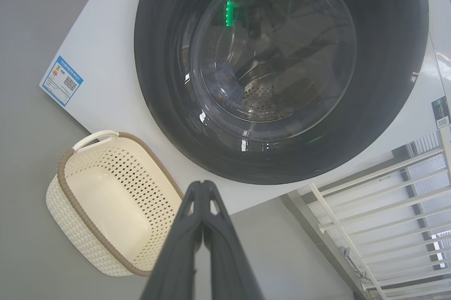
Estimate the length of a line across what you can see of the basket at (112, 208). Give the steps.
Real size ~ 24.0 cm
Edge pixels: (72, 242), (163, 167)
Apparent size = sqrt((163 - 72)**2 + (242 - 167)**2) = 118 px
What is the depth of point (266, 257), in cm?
99.0
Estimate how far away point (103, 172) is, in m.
0.549
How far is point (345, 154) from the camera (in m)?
0.401
